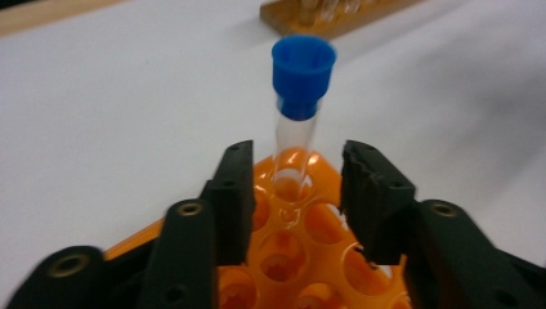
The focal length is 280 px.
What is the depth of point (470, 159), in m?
0.193
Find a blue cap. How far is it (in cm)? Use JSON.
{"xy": [304, 54], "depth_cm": 7.1}
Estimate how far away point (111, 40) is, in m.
0.256
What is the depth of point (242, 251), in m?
0.079
